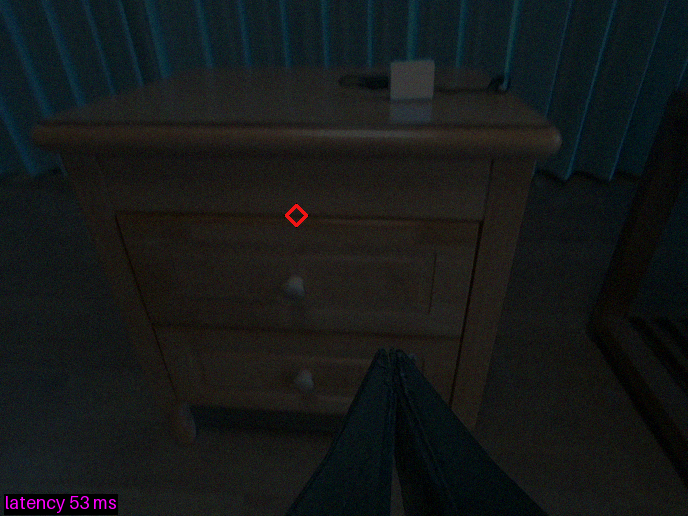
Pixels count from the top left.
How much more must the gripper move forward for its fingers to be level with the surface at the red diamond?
12.4 inches
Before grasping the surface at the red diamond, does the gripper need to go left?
yes
